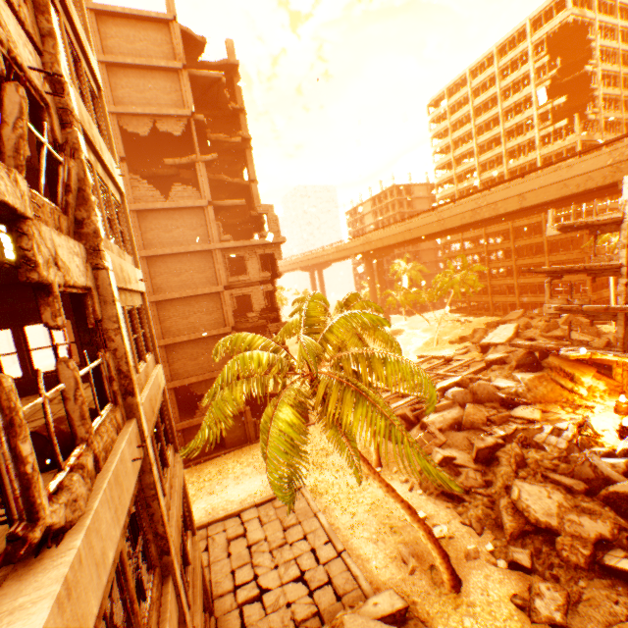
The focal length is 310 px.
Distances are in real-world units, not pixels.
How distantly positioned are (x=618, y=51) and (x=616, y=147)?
32069 mm

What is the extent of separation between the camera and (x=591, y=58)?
4438 cm

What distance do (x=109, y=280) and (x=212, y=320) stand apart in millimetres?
18800

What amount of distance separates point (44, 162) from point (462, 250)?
214 ft

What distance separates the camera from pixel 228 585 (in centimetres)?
1234

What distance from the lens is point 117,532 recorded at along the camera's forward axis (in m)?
3.49

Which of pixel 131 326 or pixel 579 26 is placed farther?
pixel 579 26

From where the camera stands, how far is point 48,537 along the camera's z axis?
2611 mm

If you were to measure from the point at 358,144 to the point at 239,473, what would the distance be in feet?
76.0

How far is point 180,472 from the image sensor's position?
374 inches

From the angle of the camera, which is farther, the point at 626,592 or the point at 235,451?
the point at 235,451

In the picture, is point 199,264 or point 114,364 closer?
point 114,364

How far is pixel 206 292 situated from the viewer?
75.0 ft

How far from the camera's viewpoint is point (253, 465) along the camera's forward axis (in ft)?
71.1

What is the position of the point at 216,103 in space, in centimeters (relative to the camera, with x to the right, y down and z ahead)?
(-799, -1722, 2569)

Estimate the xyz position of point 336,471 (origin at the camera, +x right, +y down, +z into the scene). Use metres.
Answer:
(1.37, 9.75, 19.44)

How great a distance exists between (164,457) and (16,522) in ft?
23.1

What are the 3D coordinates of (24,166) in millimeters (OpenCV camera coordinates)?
(-3153, -1606, 3414)

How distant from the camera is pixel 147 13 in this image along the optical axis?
20828mm

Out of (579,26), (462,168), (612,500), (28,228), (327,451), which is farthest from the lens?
(462,168)

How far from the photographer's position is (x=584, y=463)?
13.4 meters

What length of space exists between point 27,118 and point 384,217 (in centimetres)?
8072

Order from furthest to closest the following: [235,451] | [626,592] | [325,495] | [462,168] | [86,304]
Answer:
[462,168] → [235,451] → [325,495] → [626,592] → [86,304]
